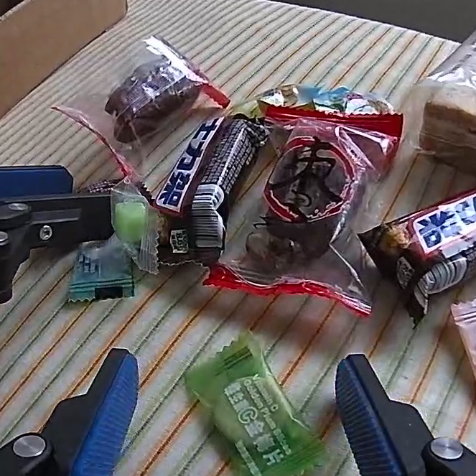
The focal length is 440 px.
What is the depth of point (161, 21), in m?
0.31
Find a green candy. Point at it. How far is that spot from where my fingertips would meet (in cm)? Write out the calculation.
Where the fingertips would meet: pixel (235, 371), depth ≈ 12.9 cm
Green candy: pixel (255, 416), depth ≈ 12.2 cm
Ahead = object depth − fingertip depth = 12.2 − 12.9 = -0.7 cm
Right of the fingertips ≈ 0.6 cm
Down from the fingertips ≈ 1.2 cm
Distance = √(ahead² + right² + down²) = √((-0.7)² + 0.6² + 1.2²) = 1.5 cm
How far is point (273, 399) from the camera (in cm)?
12.3
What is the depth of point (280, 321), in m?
0.14
